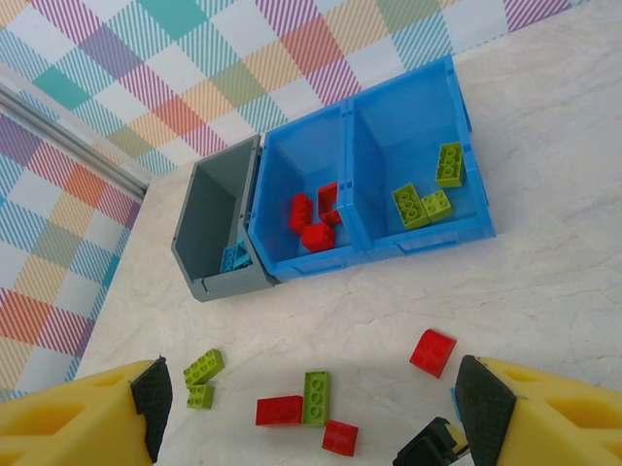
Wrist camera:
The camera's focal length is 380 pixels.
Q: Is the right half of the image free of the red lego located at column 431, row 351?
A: No.
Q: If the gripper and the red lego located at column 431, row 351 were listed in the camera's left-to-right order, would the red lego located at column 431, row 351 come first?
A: No.
